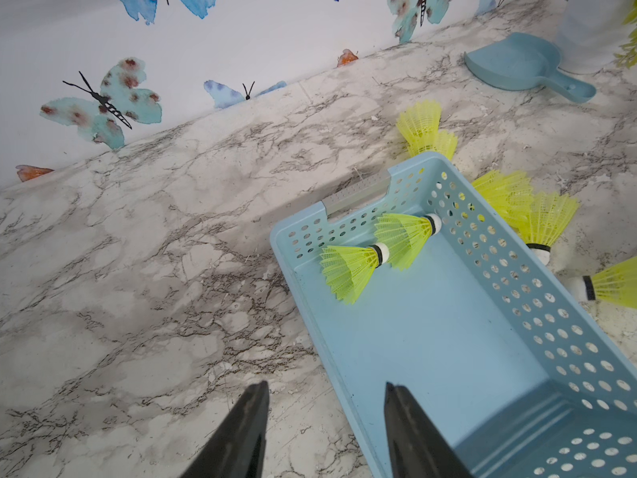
What depth would a depth sensor at the camera report for point [27, 223]?
(a) 0.39 m (b) 0.18 m
a
Compute the norm of the vector from point [27, 223] to point [129, 277].
(a) 0.19 m (b) 0.07 m (c) 0.05 m (d) 0.12 m
a
Could you tell me how far apart point [432, 385] and point [9, 125] really are?
(a) 0.61 m (b) 1.29 m (c) 0.29 m (d) 2.73 m
a
